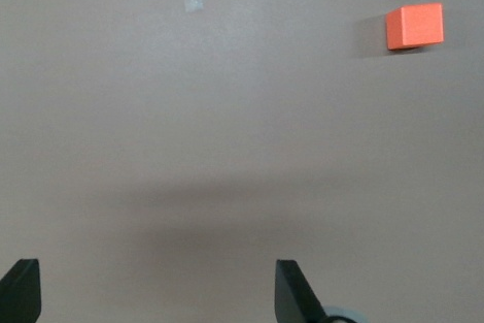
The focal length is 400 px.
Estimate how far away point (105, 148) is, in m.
0.586
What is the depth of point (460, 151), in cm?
54.8
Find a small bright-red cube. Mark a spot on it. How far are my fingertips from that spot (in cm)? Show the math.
Where the fingertips would meet: at (159, 268), depth ≈ 16.4 cm
Small bright-red cube: at (413, 25), depth ≈ 50.1 cm
Forward = object depth - fingertip depth = 50.1 - 16.4 = 33.7 cm
Right of the fingertips ≈ 30.0 cm
Down from the fingertips ≈ -17.8 cm
Total distance = √(forward² + right² + down²) = √(33.7² + 30.0² + (-17.8)²) = 48.5 cm
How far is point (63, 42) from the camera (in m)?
0.581
